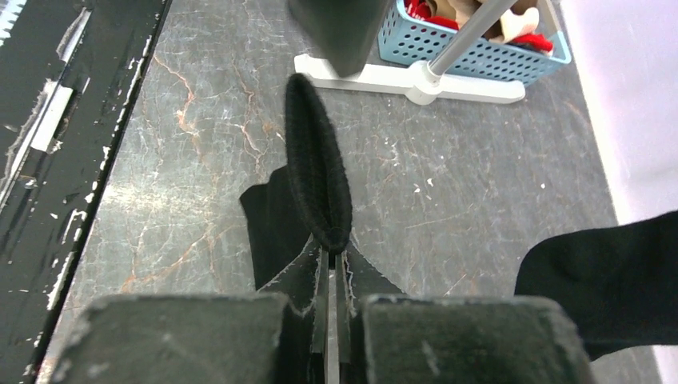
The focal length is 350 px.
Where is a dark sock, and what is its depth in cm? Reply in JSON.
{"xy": [604, 270], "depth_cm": 18.0}
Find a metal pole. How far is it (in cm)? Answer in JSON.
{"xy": [462, 38], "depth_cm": 40.2}
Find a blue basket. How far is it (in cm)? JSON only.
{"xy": [412, 39], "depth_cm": 45.3}
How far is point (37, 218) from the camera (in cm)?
28.9
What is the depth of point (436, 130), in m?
0.483
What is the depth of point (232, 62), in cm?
40.9
